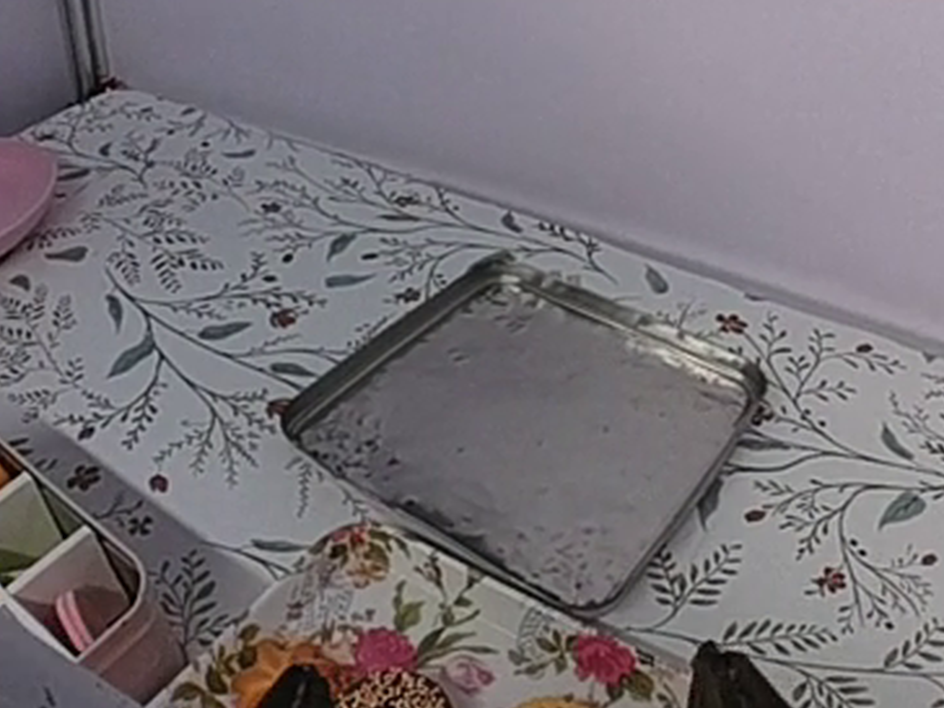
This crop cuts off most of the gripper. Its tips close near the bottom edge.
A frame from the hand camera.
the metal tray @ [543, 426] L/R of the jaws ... right
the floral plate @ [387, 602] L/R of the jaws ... left
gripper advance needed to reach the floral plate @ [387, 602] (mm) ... 177
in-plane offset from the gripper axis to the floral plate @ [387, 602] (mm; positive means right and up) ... -47, -183
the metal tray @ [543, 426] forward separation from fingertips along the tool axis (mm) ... 279
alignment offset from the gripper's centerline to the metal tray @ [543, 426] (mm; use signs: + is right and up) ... 19, -169
